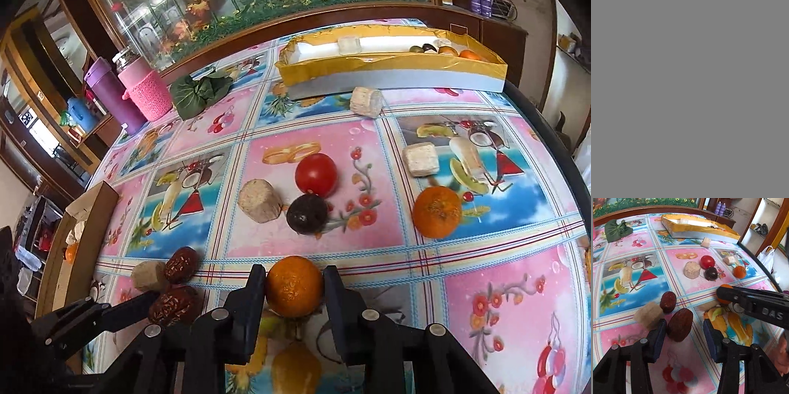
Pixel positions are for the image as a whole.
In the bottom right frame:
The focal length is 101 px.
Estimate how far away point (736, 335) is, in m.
0.13
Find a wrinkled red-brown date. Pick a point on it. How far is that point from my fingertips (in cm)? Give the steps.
Where the fingertips would meet: pixel (684, 321), depth: about 13.1 cm
Wrinkled red-brown date: pixel (680, 326), depth: about 10.8 cm
Ahead = object depth - fingertip depth = 10.8 - 13.1 = -2.3 cm
Right of the fingertips: about -0.5 cm
Down from the fingertips: about 0.1 cm
Distance = sqrt(ahead^2 + right^2 + down^2) = sqrt((-2.3)^2 + (-0.5)^2 + 0.1^2) = 2.4 cm
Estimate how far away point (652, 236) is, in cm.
25.5
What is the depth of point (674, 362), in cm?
10.1
